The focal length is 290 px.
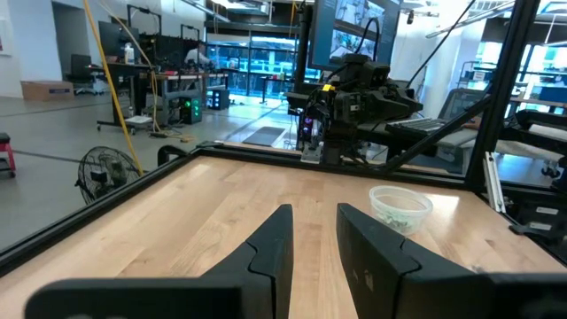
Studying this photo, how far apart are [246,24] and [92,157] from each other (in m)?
4.415

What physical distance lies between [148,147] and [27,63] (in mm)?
3529

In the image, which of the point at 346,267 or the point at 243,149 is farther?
the point at 243,149

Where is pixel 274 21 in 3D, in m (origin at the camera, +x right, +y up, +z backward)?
(-0.216, 2.616, -5.309)

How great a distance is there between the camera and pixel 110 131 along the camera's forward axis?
4237 mm

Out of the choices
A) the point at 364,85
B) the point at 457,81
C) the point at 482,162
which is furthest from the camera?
the point at 457,81

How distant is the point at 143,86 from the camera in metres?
4.533

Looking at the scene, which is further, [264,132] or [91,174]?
[264,132]

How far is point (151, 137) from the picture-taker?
160.83 inches

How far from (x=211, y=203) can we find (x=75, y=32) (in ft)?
22.602

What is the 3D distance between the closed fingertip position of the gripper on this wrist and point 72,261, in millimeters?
372

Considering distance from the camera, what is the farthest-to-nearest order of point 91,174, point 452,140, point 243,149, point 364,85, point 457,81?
point 457,81, point 91,174, point 452,140, point 243,149, point 364,85

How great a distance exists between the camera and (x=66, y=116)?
4898mm

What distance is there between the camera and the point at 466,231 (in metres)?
0.512

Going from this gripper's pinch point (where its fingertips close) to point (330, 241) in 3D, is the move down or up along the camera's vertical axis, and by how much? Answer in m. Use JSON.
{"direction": "down", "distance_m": 0.103}

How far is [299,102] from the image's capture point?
4.280ft

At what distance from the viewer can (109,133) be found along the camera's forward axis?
13.546 ft

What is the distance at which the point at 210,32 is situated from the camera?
215.15 inches

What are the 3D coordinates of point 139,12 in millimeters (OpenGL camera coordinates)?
(-2441, 2498, -4741)

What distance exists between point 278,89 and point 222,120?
119.9cm

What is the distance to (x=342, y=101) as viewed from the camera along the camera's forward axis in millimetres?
542

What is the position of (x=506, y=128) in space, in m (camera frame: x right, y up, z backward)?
(0.609, 0.093, -0.784)

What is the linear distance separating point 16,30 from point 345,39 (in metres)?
6.234

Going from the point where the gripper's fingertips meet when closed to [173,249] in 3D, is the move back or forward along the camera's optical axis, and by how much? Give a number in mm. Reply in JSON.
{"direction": "forward", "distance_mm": 279}

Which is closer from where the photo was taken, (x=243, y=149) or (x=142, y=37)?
(x=243, y=149)

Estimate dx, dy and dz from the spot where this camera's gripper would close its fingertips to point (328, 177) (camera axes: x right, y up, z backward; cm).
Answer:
(9.6, -1.9, -60.9)

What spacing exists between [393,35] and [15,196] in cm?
295.7
